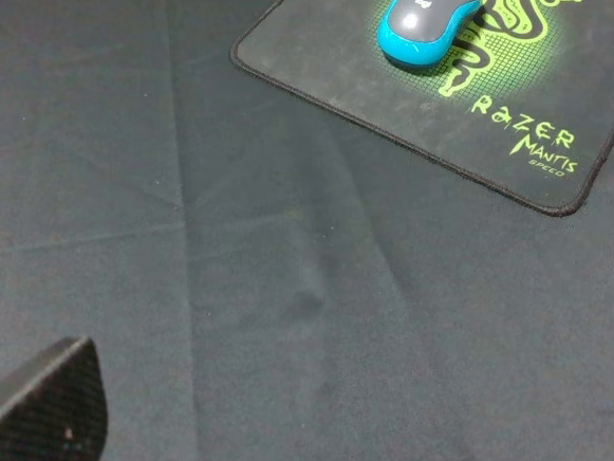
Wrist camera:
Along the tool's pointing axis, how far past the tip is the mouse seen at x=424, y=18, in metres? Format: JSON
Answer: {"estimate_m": 0.36}
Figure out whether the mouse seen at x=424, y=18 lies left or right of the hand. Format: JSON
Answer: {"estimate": "right"}
